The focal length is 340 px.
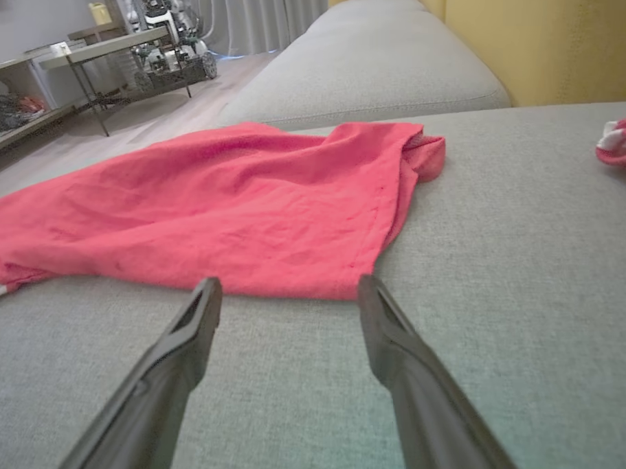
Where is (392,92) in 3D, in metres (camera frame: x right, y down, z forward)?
(0.137, -0.246, 0.618)

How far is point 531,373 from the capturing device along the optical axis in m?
0.154

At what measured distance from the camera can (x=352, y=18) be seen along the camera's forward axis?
1431 millimetres

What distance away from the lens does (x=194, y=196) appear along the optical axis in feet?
0.925

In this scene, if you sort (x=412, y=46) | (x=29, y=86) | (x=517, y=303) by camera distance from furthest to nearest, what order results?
(x=29, y=86), (x=412, y=46), (x=517, y=303)

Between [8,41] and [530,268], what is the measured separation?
10.897 feet

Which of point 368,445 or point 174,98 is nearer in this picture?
point 368,445

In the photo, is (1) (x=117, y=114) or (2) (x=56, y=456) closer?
(2) (x=56, y=456)

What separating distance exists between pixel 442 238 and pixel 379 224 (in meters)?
0.040

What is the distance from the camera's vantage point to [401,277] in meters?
0.202

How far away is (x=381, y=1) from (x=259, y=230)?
7.019ft

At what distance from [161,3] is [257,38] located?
4.058 feet

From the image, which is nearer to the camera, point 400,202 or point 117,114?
point 400,202

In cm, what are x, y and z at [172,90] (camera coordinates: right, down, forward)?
(-107.7, -110.4, 257.9)

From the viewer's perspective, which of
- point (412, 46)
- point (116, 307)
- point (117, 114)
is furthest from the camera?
point (117, 114)

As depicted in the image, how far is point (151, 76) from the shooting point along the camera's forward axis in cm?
272.7

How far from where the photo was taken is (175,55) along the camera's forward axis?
267.4 cm

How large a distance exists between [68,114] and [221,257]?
3300mm

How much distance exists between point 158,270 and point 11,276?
0.141 meters

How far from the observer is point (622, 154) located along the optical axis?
0.818ft

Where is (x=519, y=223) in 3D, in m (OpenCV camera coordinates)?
(0.129, -0.007, 0.224)

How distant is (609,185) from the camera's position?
0.244 m

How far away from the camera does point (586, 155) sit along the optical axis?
280mm
